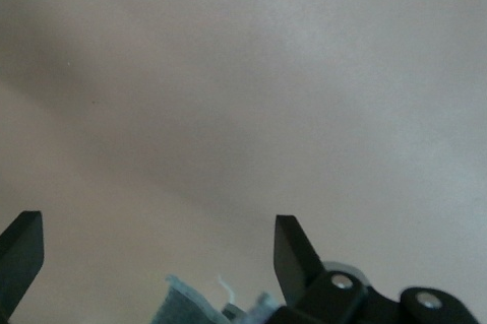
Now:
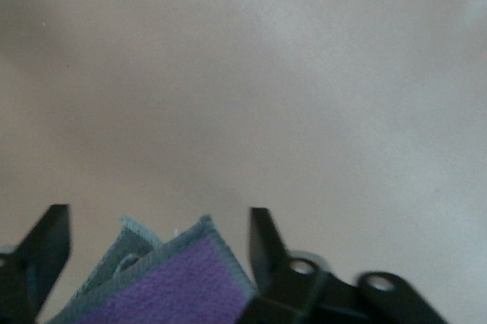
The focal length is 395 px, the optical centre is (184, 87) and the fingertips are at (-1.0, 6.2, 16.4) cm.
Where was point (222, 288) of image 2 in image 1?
out of view
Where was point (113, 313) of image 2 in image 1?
out of view
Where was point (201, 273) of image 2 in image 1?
out of view
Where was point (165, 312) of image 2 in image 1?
out of view
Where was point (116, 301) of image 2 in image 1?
out of view
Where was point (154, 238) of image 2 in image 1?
[204, 303]
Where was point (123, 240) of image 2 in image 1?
[172, 302]
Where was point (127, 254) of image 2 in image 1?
[177, 318]
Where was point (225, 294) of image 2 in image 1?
out of view
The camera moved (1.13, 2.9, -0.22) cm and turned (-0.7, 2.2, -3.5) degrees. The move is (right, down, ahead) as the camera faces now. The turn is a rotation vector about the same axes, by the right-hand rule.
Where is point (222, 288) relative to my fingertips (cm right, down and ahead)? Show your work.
In image 1: out of view, so can't triangulate
Depth by eye ~ 14.8 cm
Right of the camera = (x - centre x) * depth / focal length = (222 - 184) * 14.8 / 395 = 1.4 cm
Down from the camera = (y - centre y) * depth / focal length = (288 - 87) * 14.8 / 395 = 7.5 cm
From the fingertips = (right, down, depth) - fingertips = (1.4, 7.5, 14.8) - (-1.0, 6.2, 16.4) = (2.4, 1.3, -1.6) cm
Between the fingers? maybe
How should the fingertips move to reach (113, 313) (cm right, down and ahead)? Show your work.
In image 1: out of view, so can't triangulate
Depth by eye ~ 15.1 cm
Right of the camera = (x - centre x) * depth / focal length = (113 - 184) * 15.1 / 395 = -2.7 cm
Down from the camera = (y - centre y) * depth / focal length = (313 - 87) * 15.1 / 395 = 8.6 cm
From the fingertips = (right, down, depth) - fingertips = (-2.7, 8.6, 15.1) - (-1.0, 6.2, 16.4) = (-1.7, 2.4, -1.3) cm
Between the fingers? no
